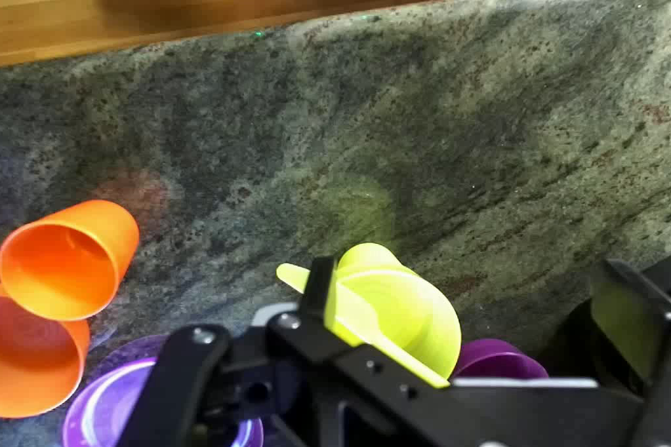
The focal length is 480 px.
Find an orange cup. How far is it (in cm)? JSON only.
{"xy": [65, 255], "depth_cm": 39.7}
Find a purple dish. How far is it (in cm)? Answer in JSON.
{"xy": [490, 358], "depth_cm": 49.9}
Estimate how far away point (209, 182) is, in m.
0.412
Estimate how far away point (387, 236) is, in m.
0.454
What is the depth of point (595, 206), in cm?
47.3
